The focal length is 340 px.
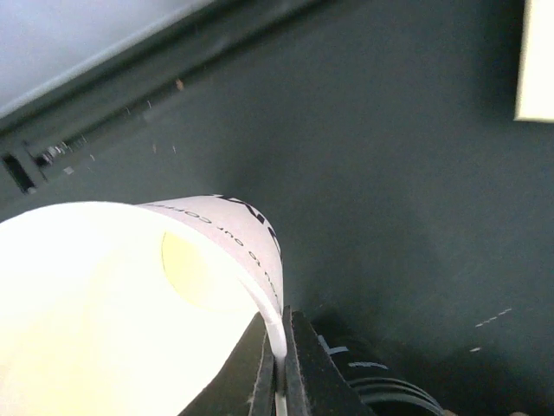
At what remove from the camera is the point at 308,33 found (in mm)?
238

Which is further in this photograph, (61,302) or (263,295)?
(61,302)

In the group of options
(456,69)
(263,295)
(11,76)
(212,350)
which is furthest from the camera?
(456,69)

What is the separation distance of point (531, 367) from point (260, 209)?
26.0 cm

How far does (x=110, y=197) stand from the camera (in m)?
0.23

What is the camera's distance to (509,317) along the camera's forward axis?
272 mm

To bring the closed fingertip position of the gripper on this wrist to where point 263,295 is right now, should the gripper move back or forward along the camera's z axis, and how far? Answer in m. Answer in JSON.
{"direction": "back", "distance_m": 0.024}

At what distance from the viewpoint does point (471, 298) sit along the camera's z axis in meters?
0.27

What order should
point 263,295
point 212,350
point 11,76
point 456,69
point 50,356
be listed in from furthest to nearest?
point 456,69 > point 11,76 > point 212,350 > point 50,356 > point 263,295

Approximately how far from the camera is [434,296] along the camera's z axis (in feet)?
0.87

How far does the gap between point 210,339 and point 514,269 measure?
0.822 ft

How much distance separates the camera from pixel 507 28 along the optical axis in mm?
250

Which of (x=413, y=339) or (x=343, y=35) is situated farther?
(x=413, y=339)

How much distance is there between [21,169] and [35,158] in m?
0.01

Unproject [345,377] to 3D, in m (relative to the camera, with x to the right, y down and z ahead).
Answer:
(0.034, 0.083, 0.167)

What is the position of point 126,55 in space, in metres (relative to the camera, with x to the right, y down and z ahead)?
(-0.103, -0.106, 0.229)

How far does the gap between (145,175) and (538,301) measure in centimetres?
32.2

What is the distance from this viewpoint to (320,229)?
250 mm

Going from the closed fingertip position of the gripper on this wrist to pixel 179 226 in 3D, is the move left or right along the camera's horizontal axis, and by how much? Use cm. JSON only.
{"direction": "left", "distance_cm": 2.0}

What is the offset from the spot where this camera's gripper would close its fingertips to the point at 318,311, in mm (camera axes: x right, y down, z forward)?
(30, 43, 160)

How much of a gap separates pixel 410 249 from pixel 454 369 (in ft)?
0.35

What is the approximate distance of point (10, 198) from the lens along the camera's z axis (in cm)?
23.0

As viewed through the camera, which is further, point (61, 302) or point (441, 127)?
point (441, 127)

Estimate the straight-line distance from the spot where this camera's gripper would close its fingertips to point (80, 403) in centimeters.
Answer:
7.1

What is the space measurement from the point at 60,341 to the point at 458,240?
0.26 m

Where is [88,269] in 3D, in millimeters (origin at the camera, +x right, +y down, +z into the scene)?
(-66, 21, 118)

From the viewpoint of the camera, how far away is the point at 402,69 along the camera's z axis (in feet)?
0.81
